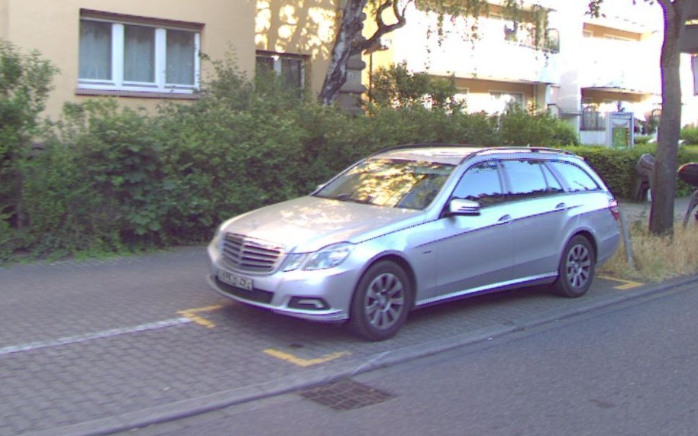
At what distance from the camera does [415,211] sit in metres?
6.64

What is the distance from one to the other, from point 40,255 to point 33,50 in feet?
8.43

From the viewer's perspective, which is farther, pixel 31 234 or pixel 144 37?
pixel 144 37

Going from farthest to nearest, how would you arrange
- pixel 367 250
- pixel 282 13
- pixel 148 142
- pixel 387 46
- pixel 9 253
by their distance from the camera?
pixel 387 46 → pixel 282 13 → pixel 148 142 → pixel 9 253 → pixel 367 250

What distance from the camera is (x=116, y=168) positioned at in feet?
32.0

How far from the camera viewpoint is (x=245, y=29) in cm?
1403

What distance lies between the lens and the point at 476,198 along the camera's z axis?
7.61 metres

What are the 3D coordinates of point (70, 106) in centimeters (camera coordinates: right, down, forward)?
(-365, -139, 948)

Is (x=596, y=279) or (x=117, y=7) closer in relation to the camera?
(x=596, y=279)

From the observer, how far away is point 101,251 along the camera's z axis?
9290mm

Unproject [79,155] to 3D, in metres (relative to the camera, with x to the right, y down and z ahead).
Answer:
(-3.37, -0.74, 9.08)

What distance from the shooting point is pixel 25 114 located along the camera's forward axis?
9064mm

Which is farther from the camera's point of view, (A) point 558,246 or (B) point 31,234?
(B) point 31,234

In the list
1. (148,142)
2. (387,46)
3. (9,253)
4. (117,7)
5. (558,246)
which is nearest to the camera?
(558,246)

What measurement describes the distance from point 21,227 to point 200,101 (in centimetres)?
323

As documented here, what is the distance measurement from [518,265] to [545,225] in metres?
0.52

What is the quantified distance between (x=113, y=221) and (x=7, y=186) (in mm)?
1413

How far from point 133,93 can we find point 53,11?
1.90 metres

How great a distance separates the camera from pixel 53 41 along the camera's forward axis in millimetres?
11243

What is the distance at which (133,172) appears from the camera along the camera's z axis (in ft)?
30.7

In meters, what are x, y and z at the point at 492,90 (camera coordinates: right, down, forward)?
(5.10, -4.52, 28.59)

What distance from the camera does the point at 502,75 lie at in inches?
1123

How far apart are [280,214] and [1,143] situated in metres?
3.98
